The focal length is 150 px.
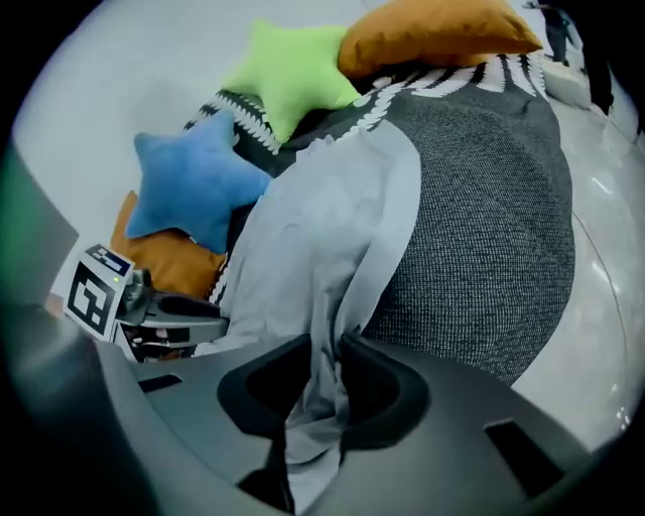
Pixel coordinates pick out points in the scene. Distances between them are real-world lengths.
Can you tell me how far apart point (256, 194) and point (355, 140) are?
0.819 ft

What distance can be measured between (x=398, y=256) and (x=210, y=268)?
1.161ft

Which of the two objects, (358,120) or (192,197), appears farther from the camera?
(192,197)

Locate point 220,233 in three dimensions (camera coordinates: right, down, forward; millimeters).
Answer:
(-236, -61, 312)

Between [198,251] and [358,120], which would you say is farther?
[198,251]

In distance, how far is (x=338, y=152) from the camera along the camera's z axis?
0.173m

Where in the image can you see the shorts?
(312,233)

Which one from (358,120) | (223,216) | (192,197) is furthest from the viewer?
(223,216)

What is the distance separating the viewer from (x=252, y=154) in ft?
1.154

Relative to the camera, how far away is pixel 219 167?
0.248 m

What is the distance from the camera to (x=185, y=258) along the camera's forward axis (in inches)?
10.69

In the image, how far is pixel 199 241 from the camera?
290 mm

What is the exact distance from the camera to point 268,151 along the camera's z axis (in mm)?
366

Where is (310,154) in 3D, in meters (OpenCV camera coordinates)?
(-0.018, -0.165, 0.212)

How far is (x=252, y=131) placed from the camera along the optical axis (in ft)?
1.059

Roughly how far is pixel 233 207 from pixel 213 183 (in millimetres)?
70

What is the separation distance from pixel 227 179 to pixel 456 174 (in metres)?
0.368

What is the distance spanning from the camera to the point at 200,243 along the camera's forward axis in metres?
0.293
